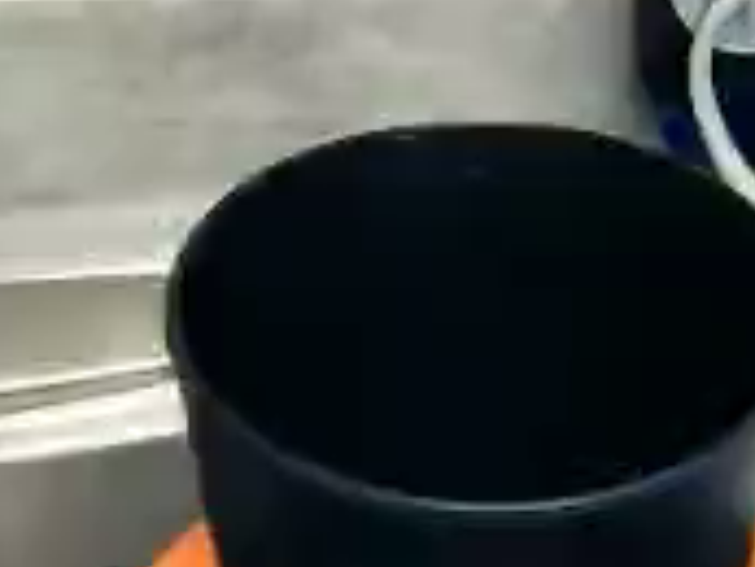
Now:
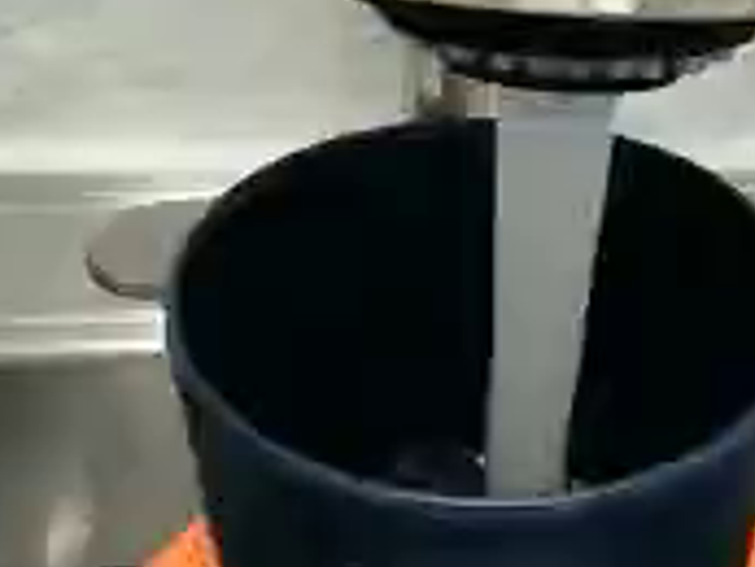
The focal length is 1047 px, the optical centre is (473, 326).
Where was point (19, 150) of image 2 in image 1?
out of view
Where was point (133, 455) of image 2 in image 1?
out of view
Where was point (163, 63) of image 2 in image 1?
out of view
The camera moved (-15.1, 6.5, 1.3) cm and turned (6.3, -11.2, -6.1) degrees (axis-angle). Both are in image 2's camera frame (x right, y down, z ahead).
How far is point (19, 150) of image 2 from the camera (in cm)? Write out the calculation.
Same point in image 1: out of view, so can't triangulate
Estimated depth ≈ 40.7 cm
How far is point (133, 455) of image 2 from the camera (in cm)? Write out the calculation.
Same point in image 1: out of view, so can't triangulate
Estimated depth ≈ 34.2 cm
